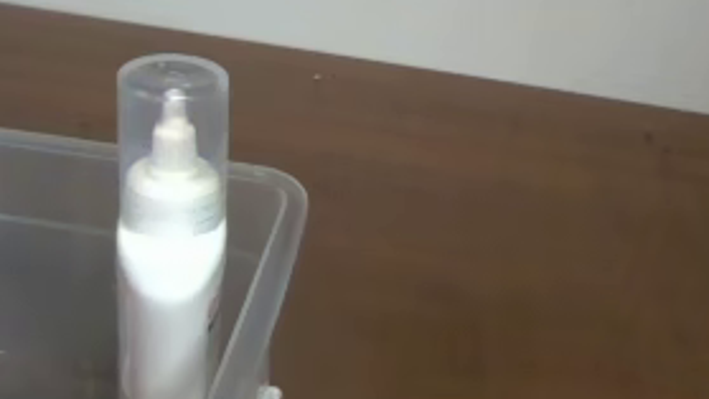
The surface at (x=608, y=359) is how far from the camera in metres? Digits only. 0.369
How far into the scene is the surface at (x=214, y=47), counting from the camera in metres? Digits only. 0.634
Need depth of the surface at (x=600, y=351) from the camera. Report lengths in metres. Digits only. 0.372
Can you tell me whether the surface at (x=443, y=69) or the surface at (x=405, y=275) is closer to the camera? surface at (x=405, y=275)
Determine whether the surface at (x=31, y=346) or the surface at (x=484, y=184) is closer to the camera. surface at (x=31, y=346)
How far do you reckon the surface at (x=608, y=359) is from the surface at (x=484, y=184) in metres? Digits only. 0.153
